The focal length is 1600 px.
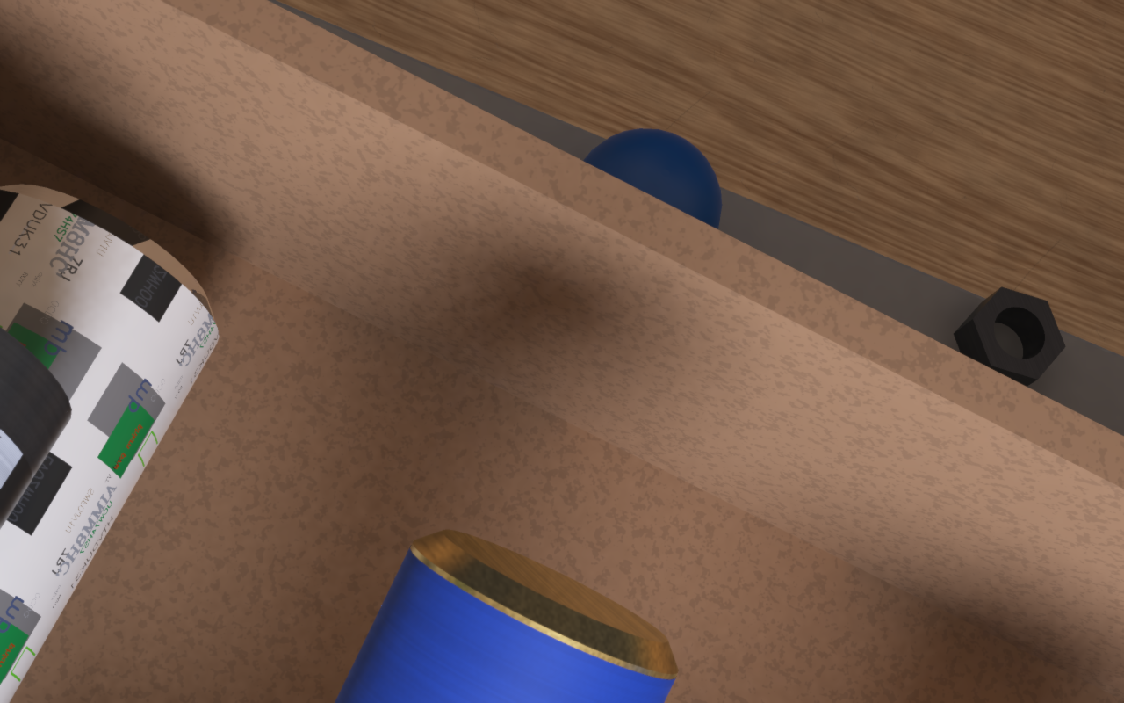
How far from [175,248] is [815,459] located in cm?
18.1

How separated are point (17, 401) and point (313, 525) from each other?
5.16 inches

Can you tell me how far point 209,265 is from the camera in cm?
43.6

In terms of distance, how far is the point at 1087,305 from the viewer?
1405mm

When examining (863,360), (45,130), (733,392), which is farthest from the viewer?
(45,130)

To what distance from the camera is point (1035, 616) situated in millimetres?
424

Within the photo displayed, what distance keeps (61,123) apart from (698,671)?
21.9cm

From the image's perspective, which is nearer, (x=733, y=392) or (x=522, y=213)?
(x=522, y=213)

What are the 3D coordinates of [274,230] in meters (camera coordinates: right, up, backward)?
(-0.074, 0.031, -0.412)

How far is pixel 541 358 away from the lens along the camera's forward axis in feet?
1.35

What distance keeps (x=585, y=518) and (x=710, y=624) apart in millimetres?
44

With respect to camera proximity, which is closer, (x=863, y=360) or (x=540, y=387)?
(x=863, y=360)

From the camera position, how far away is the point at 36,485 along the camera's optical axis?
0.35 metres

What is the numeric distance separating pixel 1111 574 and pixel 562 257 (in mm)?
152

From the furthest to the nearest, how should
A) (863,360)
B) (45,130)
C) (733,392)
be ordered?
(45,130)
(733,392)
(863,360)

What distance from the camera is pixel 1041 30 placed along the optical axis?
4.893ft

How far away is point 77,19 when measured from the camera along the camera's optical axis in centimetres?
35.4

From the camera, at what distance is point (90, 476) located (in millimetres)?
359

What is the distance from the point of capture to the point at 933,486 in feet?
1.24

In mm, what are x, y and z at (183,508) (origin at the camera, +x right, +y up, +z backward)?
(-98, -41, -414)

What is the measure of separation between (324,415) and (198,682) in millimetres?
77

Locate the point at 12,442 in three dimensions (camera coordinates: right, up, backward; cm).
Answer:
(-10.3, -1.7, -30.0)
